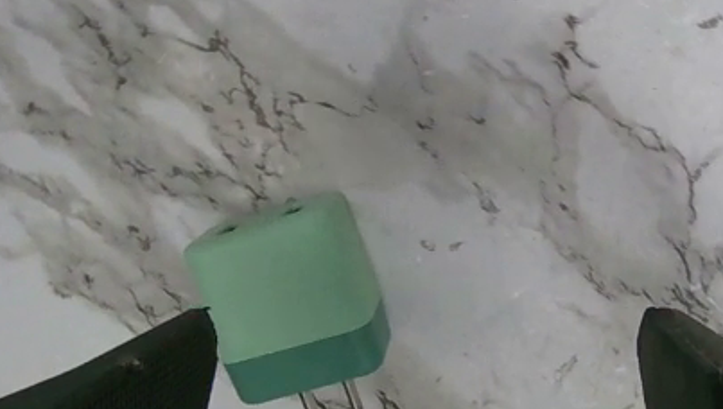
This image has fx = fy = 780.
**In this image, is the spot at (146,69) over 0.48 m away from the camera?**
no

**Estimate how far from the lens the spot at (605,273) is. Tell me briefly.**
The range from the camera to the spot at (605,273) is 0.212 m.

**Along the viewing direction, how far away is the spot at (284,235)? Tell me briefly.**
Looking through the camera, the spot at (284,235) is about 0.196 m away.

